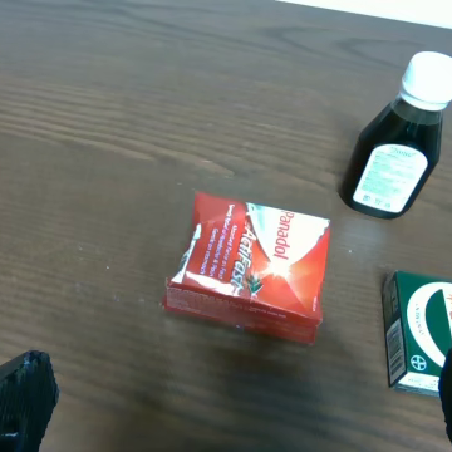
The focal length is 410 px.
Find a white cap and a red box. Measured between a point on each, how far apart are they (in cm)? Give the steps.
White cap: at (433, 73), depth ≈ 22.6 cm
Red box: at (247, 281), depth ≈ 21.7 cm
Difference in the image plane ≈ 15.5 cm
Depth difference = 22.6 − 21.7 = 0.9 cm
Distance = √(difference in the image plane² + depth difference²) = √(15.5² + 0.9²) = 15.5 cm
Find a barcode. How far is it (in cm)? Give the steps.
Location: (394, 332)
Edges: (393, 323), (397, 378)
Apparent size = √((397 − 393)² + (378 − 323)²) = 55 px
Real size ≈ 2.9 cm
Distance from the camera = focal length × real size ÷ apparent size = 410 × 2.9 ÷ 55 = 21.6 cm
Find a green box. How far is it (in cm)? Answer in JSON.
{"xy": [442, 313], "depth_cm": 22.1}
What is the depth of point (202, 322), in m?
0.233
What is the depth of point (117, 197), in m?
0.288
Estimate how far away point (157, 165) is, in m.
0.314
